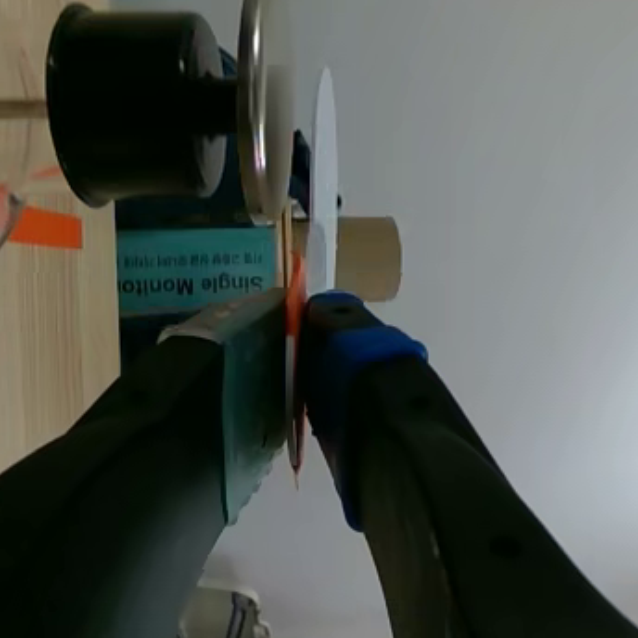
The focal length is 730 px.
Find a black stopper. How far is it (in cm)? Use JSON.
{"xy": [140, 93], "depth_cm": 13.0}
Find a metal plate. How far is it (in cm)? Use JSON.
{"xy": [264, 47], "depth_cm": 12.5}
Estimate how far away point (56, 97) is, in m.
0.13
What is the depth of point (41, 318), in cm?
38.3
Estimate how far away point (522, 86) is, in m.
0.96
